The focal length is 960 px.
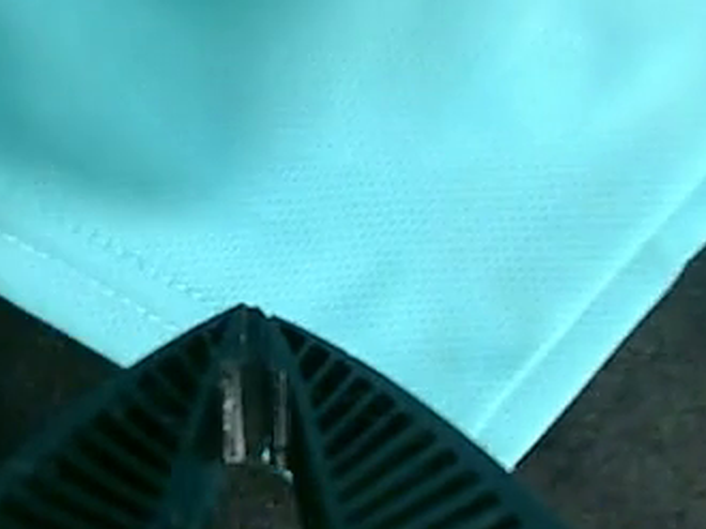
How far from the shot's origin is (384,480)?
0.325 ft

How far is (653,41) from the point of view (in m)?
0.152

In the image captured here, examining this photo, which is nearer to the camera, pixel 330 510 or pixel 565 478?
pixel 330 510

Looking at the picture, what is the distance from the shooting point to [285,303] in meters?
0.156

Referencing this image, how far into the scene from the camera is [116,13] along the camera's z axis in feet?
0.463

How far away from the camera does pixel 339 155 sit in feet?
0.501

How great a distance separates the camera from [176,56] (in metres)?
0.144

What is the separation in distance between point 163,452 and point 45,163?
0.063 meters

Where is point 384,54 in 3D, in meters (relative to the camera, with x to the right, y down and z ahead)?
(0.005, -0.033, 0.149)

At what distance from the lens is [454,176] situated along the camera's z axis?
6.16 inches

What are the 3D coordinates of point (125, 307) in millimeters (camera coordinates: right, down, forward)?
(-37, 7, 157)

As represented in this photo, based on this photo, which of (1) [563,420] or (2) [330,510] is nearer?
(2) [330,510]

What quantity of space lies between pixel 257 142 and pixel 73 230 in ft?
0.107

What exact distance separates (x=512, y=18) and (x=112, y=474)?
91 mm

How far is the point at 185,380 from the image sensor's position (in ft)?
0.389

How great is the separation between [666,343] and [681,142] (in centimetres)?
3.7

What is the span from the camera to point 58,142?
14.6 centimetres

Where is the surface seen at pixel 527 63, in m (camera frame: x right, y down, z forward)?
(0.028, -0.032, 0.151)

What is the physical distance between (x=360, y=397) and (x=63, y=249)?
6.5cm

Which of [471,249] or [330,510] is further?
[471,249]

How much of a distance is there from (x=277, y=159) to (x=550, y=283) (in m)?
0.050
